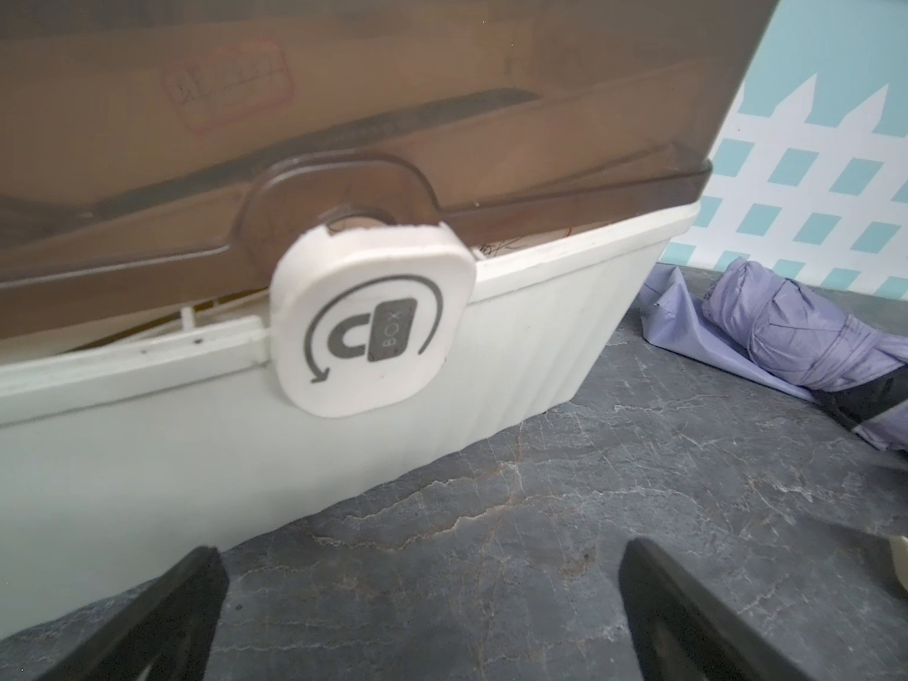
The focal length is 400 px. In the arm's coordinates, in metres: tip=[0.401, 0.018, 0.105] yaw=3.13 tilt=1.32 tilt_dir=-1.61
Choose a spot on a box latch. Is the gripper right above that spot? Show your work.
Box latch: pixel (372, 320)
Where the gripper would land: (392, 669)
Offset right in the picture ~ -0.015 m
Offset up in the picture ~ 0.032 m
Picture right, in the arm's axes = (cos(yaw), sin(yaw)) = (cos(3.13), sin(3.13)) = (-1.000, 0.012)
Picture up, in the arm's axes = (-sin(yaw), cos(yaw)) = (-0.012, -1.000)
Move = offset right * picture right + offset up * picture up = -0.015 * (-1.000, 0.012) + 0.032 * (-0.012, -1.000) = (0.015, -0.032) m
New position = tip + move = (0.401, 0.018) + (0.015, -0.032) = (0.416, -0.014) m
Distance to move = sqrt(0.015**2 + (-0.032)**2) = 0.035 m
Lined up (within 0.02 m)? 0.035 >= 0.02, so no
